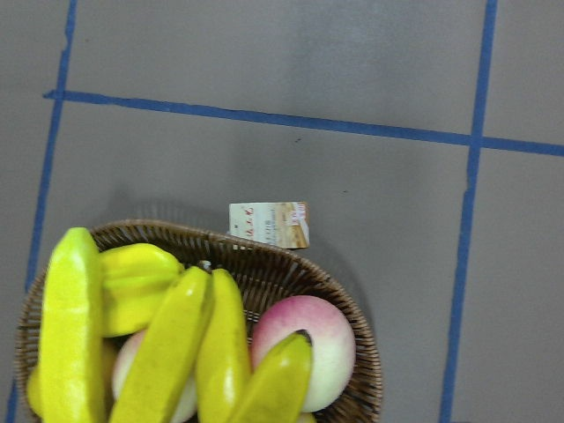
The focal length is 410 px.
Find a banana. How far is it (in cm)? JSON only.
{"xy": [224, 361], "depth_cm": 28.9}
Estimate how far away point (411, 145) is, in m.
0.37
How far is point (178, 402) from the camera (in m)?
0.28
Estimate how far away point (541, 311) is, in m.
0.36
